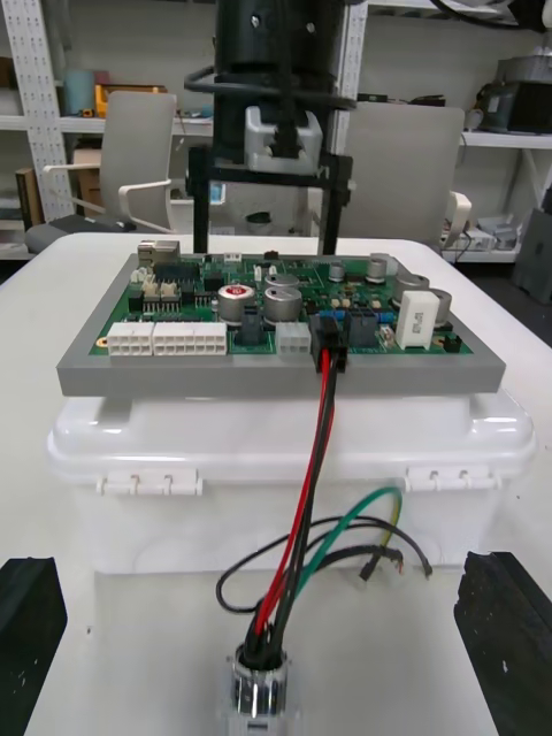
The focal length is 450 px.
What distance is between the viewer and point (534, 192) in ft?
9.035

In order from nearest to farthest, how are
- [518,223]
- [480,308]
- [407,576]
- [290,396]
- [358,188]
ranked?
1. [290,396]
2. [407,576]
3. [480,308]
4. [358,188]
5. [518,223]

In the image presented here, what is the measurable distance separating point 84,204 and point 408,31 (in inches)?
79.69

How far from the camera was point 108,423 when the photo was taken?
0.212 metres

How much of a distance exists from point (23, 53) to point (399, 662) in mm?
2680

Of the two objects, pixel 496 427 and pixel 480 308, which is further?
pixel 480 308

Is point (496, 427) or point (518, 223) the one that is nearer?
point (496, 427)

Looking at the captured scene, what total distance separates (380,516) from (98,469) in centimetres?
14.9

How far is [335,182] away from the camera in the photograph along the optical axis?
0.304 m

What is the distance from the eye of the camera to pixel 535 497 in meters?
0.336

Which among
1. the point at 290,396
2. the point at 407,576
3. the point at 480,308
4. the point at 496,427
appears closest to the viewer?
the point at 290,396

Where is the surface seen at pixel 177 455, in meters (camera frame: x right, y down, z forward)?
(-0.044, 0.042, 0.212)

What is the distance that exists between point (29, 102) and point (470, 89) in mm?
2429

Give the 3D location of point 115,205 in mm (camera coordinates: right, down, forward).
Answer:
(-626, -646, 1797)

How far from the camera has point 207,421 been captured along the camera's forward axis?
0.207 metres

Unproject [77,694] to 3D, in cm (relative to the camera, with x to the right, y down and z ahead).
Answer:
(-9.2, 15.6, 21.1)

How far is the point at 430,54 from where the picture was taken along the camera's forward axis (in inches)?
100.03

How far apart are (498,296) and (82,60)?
259.6 cm

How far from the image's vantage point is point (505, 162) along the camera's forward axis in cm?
285.2

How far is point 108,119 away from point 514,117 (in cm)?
211.6

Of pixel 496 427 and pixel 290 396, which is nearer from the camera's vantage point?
pixel 290 396

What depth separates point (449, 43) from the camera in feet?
8.266

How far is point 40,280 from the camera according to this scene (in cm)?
66.9
